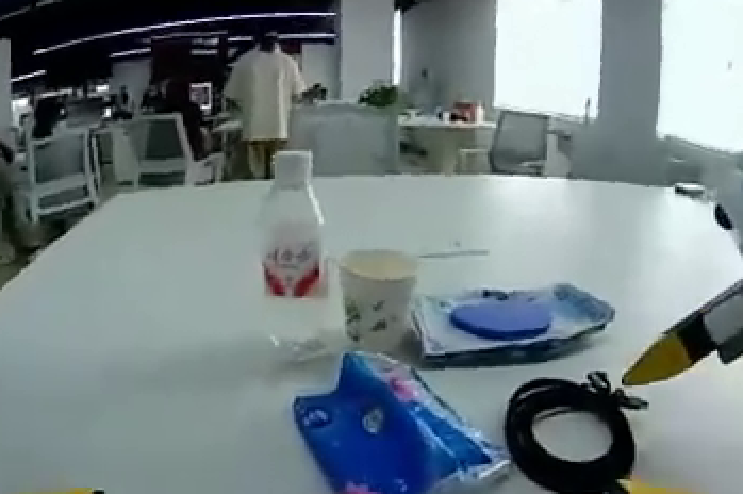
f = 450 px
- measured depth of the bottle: 34.7 cm
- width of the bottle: 4.9 cm
